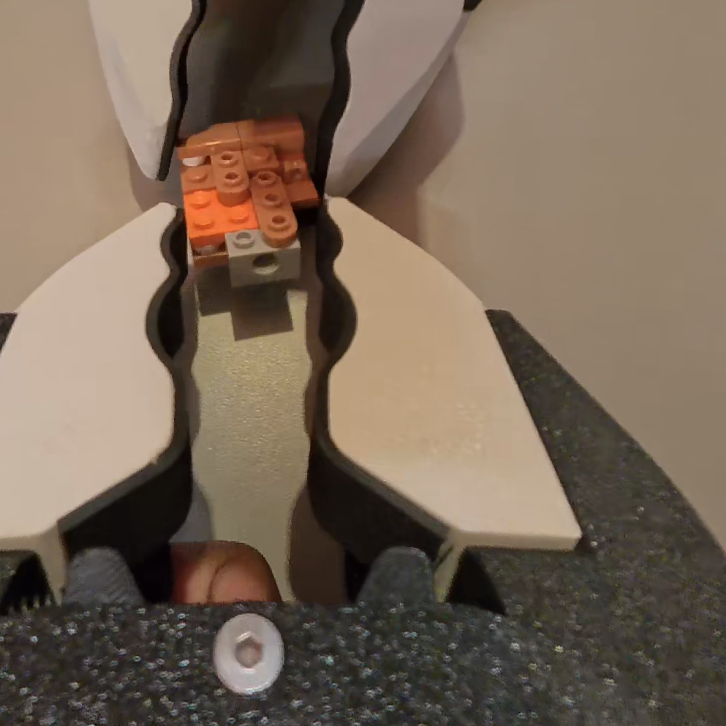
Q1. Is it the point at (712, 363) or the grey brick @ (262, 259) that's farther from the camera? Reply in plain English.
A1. The point at (712, 363).

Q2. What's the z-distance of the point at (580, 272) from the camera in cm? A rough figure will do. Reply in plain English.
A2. Depth: 17 centimeters.

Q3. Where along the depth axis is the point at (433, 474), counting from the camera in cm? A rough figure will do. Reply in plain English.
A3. Looks like 8 centimeters.

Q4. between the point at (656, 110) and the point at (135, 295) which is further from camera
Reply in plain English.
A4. The point at (656, 110), it's more distant.

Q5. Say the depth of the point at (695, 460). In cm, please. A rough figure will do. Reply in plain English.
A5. About 17 centimeters.

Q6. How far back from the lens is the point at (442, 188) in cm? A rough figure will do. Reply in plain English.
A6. Roughly 17 centimeters from the viewpoint.

